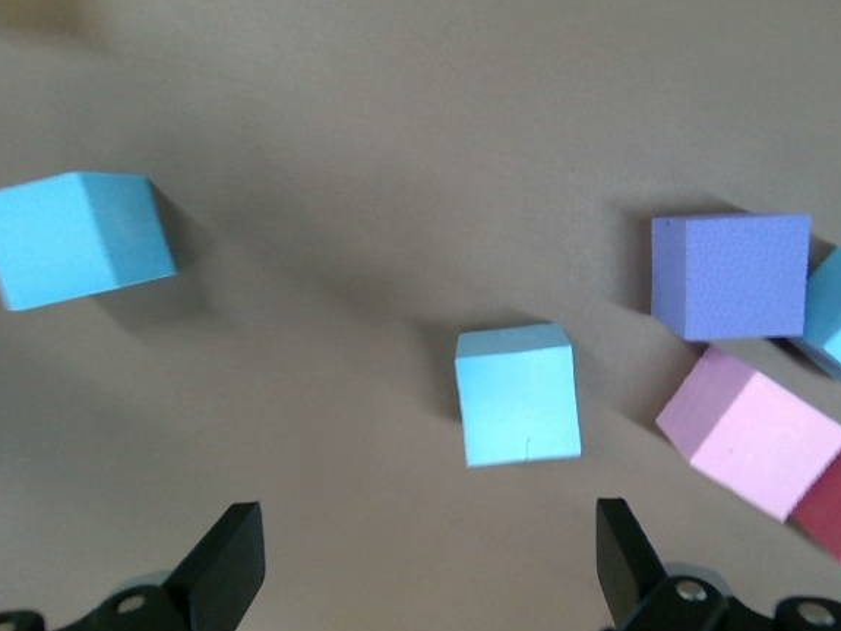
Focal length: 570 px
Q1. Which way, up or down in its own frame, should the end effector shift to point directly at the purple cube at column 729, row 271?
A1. Up.

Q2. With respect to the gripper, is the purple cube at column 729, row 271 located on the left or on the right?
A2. Right.

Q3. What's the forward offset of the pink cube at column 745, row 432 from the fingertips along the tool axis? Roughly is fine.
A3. 13 cm.

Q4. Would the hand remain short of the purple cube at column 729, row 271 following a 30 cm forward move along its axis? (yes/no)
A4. No.

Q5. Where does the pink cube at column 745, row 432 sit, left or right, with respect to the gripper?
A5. Right.

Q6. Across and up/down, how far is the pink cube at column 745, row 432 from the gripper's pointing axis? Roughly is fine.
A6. 16 cm right, 2 cm down.

